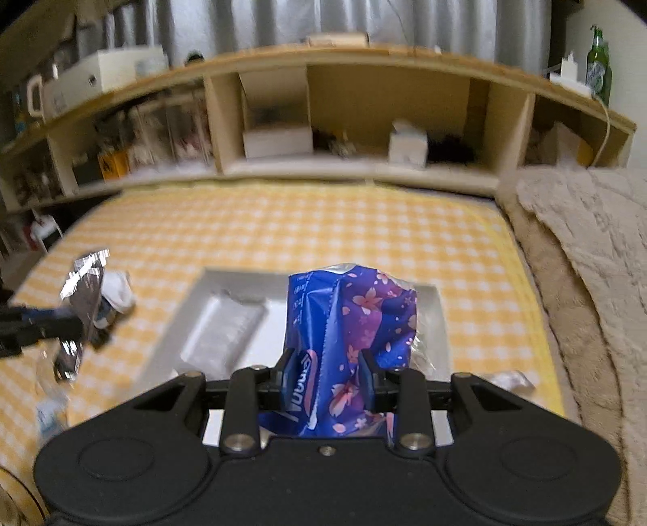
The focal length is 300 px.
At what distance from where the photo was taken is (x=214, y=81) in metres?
0.526

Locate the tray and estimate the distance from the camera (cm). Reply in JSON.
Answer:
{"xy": [439, 308], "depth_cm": 33.5}

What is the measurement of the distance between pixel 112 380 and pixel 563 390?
601 millimetres

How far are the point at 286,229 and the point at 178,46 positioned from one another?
81.3 centimetres

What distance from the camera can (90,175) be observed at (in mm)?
744

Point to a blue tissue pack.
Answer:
(350, 324)

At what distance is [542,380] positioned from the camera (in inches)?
11.88

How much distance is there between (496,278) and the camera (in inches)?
16.85

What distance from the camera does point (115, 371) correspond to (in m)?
0.321

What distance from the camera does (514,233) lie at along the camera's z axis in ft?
1.639

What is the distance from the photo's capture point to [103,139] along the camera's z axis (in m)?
0.722

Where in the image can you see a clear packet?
(223, 332)

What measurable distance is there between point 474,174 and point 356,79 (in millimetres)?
399

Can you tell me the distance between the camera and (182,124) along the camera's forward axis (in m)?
0.703

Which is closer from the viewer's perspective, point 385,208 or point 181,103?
point 385,208

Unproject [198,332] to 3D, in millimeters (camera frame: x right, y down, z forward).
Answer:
(-176, 69, 371)

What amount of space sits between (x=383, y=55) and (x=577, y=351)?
59.1 centimetres

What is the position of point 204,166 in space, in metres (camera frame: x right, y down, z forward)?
(-0.333, -0.302, 0.706)

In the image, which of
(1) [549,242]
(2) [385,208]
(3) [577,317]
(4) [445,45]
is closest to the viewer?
(3) [577,317]

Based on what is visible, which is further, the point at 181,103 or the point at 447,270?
the point at 181,103
